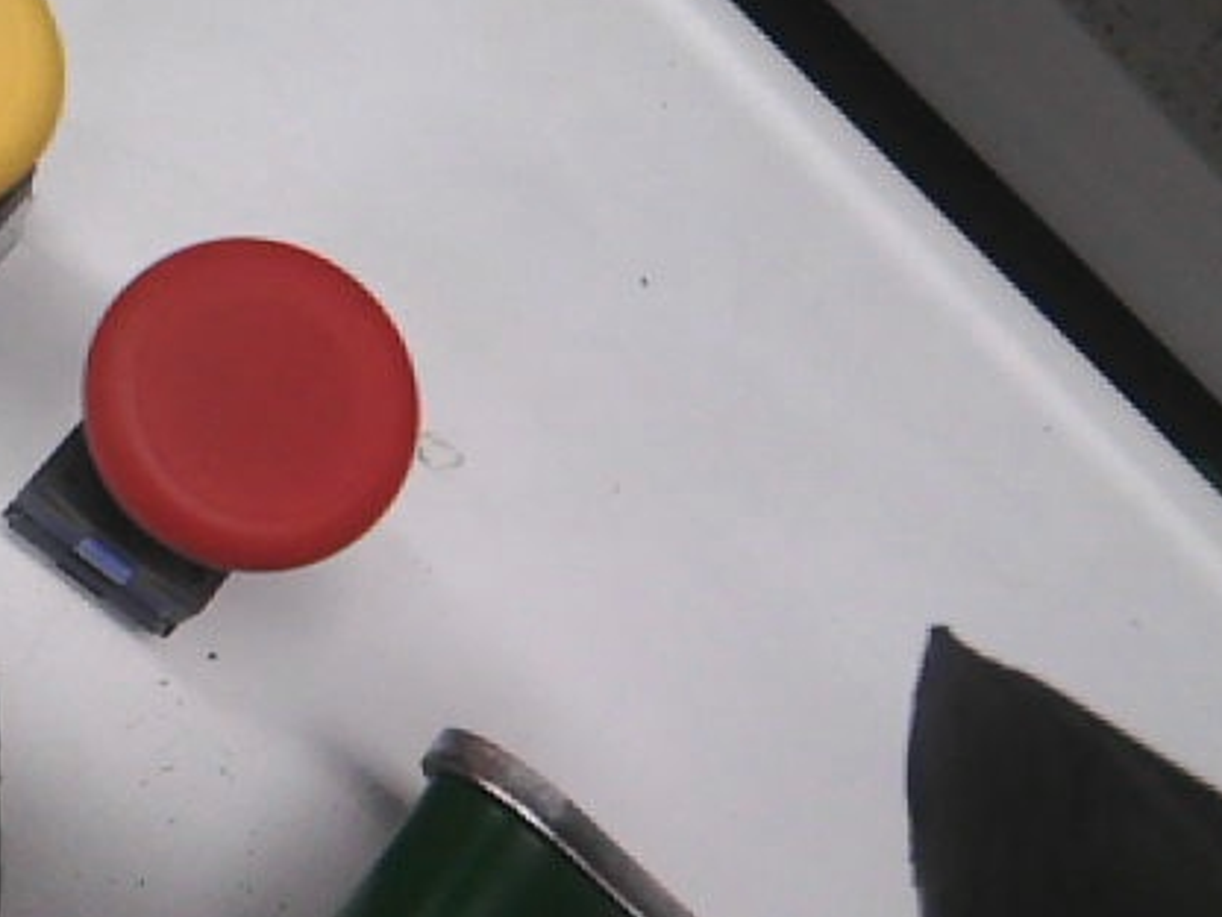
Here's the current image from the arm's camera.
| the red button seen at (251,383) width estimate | 4 centimetres |
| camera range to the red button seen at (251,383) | 16 centimetres |
